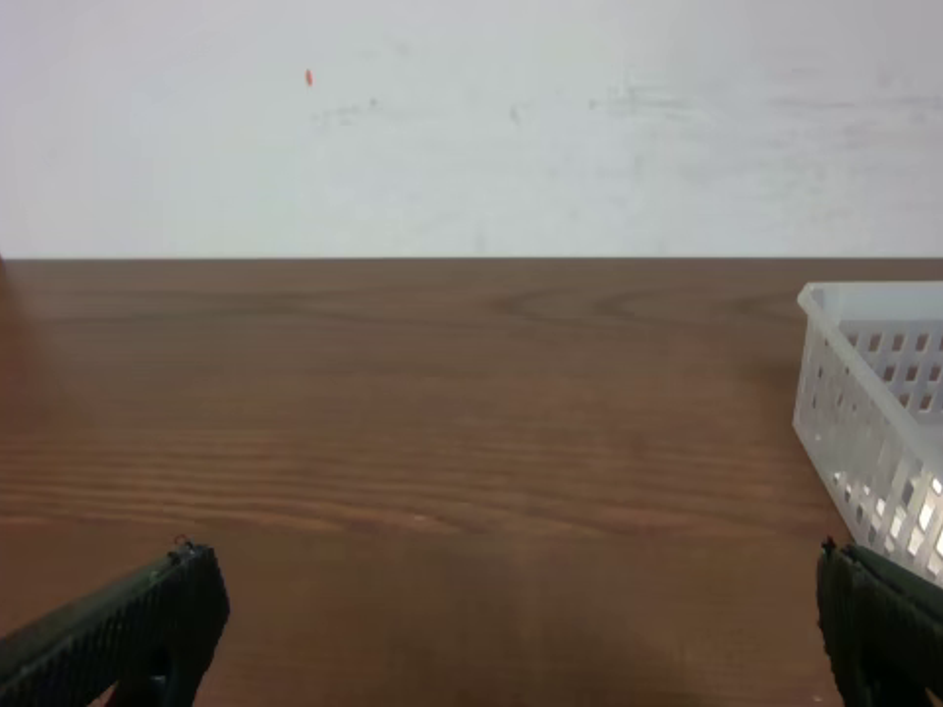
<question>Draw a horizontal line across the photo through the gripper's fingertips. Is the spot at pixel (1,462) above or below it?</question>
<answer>above</answer>
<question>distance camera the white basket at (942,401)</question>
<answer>37.8 cm</answer>
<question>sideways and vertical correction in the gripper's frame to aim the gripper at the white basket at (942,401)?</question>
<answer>25.6 cm to the right / 11.9 cm down</answer>
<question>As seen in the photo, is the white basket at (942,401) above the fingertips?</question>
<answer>yes</answer>
